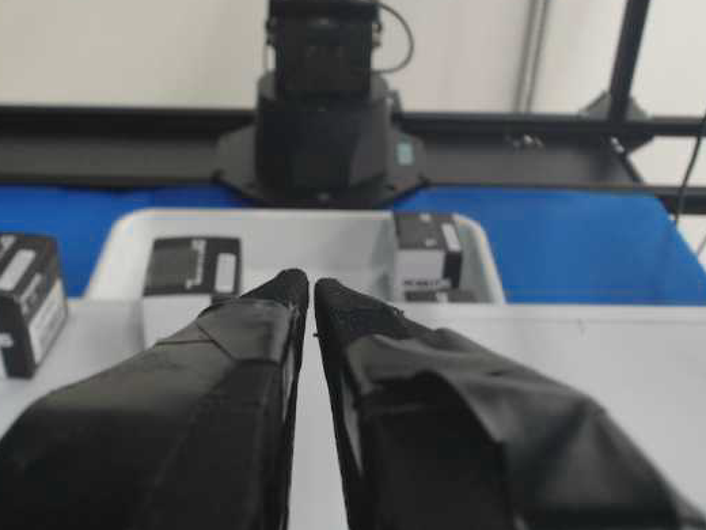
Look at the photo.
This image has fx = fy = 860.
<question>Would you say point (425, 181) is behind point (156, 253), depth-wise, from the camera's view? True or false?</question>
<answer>True</answer>
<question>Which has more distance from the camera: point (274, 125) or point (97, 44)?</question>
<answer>Of point (97, 44) and point (274, 125), the one with the larger depth is point (97, 44).</answer>
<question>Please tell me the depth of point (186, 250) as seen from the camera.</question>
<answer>Point (186, 250) sits 17.9 inches from the camera.</answer>
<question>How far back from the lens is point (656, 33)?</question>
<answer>The z-distance from the camera to point (656, 33) is 63.4 inches.</answer>
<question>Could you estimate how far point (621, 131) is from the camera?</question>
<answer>From the viewpoint of this photo, point (621, 131) is 36.7 inches away.</answer>
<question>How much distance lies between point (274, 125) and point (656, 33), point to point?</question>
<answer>The estimated distance from point (656, 33) to point (274, 125) is 43.6 inches.</answer>
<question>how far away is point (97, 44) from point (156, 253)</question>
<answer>The estimated distance from point (97, 44) to point (156, 253) is 46.4 inches.</answer>
